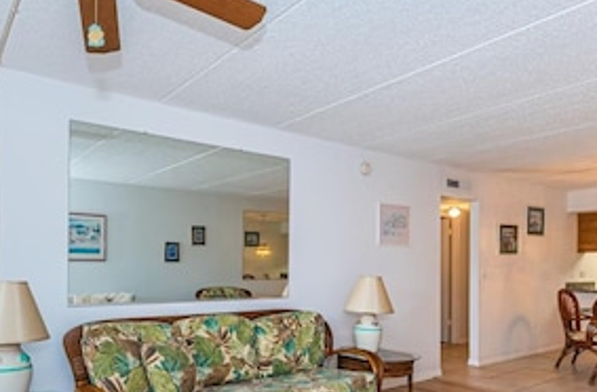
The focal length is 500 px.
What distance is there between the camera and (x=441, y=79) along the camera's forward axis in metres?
3.21

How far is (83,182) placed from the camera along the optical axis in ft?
10.6

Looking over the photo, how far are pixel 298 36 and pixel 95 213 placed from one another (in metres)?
1.71

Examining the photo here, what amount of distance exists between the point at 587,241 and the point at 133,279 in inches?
269

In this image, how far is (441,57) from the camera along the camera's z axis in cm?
291

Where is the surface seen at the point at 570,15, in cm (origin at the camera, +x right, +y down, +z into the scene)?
(122, -77, 248)

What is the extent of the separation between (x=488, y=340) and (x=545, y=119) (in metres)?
3.21

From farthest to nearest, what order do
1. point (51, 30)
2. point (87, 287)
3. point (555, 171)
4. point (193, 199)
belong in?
point (555, 171), point (193, 199), point (87, 287), point (51, 30)

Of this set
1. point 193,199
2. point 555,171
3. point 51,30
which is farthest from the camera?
point 555,171

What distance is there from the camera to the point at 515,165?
570 centimetres

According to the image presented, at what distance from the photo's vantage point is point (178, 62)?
2.93 m

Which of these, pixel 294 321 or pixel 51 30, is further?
pixel 294 321

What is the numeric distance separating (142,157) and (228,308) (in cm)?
128

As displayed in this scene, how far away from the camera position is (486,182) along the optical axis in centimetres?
625

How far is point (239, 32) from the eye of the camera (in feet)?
8.50

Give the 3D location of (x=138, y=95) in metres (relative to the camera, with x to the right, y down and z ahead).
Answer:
(-1.10, -0.64, 3.47)

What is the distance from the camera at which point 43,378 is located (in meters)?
2.82

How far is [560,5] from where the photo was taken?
238cm

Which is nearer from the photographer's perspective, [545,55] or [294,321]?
[545,55]

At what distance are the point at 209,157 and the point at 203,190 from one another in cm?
26

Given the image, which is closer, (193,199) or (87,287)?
(87,287)

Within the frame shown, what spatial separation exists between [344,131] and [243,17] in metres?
2.49

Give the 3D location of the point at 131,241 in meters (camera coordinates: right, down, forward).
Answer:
(-1.17, 0.34, 3.38)
